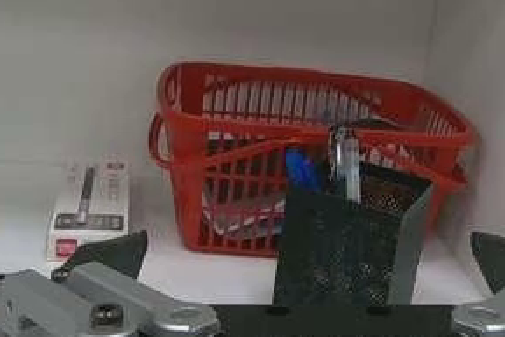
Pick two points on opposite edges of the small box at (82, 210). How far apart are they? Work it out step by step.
Actual size ≈ 5.7 cm
Opposite edges: (53, 210), (128, 210)
Apparent size = 128 − 53 = 75 px
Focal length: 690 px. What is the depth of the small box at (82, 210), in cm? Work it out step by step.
Depth = focal length × actual size ÷ apparent size = 690 × 5.7 ÷ 75 = 52.4 cm
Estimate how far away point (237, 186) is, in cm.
50.7
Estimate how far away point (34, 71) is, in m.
0.637
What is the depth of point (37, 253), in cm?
50.3
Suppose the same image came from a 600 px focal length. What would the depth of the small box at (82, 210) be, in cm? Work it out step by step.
Depth = focal length × actual size ÷ apparent size = 600 × 5.7 ÷ 75 = 45.6 cm
